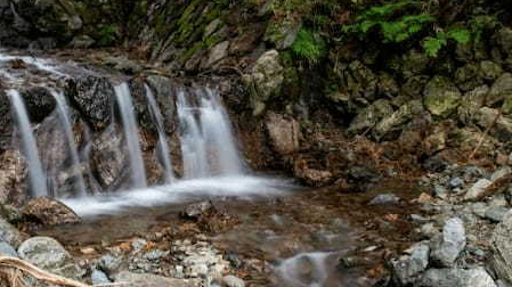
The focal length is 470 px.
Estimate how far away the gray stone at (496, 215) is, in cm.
566.0
